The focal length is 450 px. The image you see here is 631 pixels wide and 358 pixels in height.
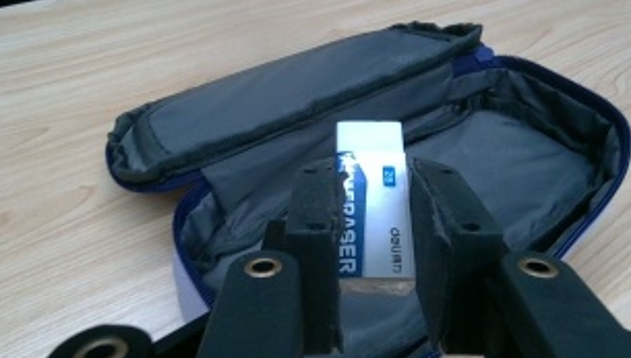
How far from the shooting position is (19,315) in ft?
0.667

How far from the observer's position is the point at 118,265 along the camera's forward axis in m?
0.218

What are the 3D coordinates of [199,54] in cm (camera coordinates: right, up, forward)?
(-8.5, 9.1, 33.0)

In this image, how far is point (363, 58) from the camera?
0.256 metres

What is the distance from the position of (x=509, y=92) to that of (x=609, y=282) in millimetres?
118

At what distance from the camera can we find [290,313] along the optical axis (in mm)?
61

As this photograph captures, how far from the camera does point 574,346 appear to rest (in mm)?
53

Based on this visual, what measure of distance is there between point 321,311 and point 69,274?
7.21 inches

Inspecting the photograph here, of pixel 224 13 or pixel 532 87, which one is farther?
pixel 224 13

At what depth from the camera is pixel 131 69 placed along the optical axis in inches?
12.63

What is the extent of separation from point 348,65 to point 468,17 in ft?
0.536

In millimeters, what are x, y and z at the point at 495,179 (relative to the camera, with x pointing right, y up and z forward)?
(95, 0, 235)

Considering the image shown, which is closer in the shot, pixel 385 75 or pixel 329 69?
pixel 385 75

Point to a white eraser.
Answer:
(371, 197)

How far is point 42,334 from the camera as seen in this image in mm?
197

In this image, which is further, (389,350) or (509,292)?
(389,350)

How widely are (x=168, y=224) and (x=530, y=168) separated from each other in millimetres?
193

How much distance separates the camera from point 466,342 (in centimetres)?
7.8
